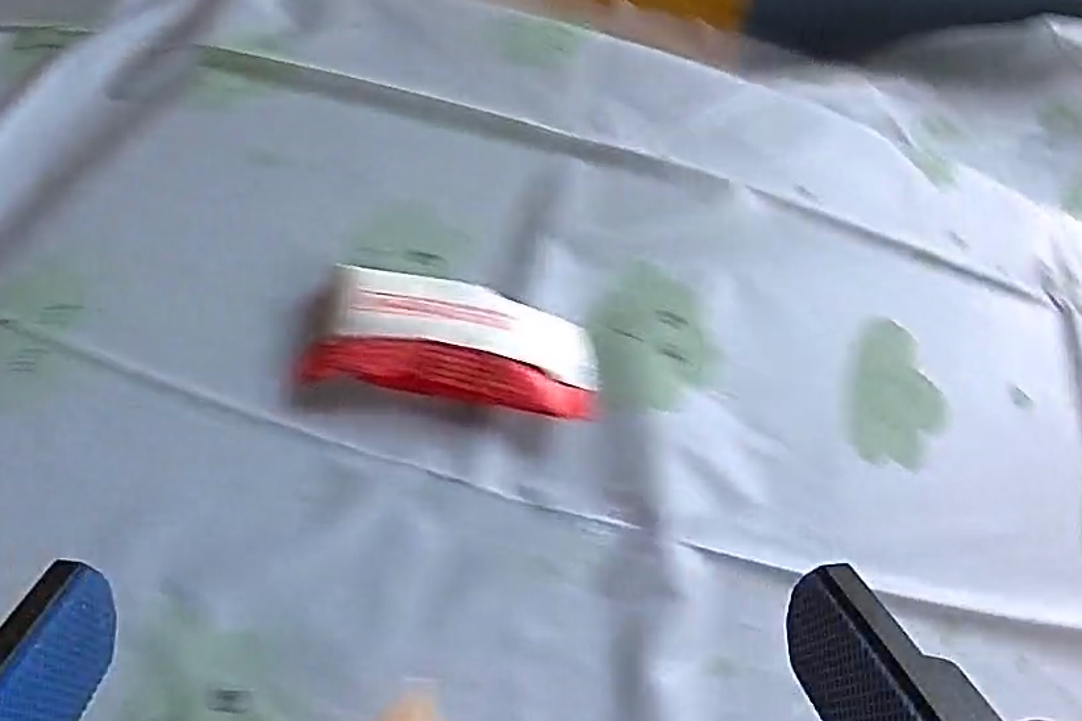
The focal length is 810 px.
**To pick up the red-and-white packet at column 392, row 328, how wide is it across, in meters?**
approximately 0.039 meters

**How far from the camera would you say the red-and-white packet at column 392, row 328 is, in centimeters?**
approximately 25.1 centimeters

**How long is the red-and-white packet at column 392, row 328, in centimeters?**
approximately 8.8 centimeters

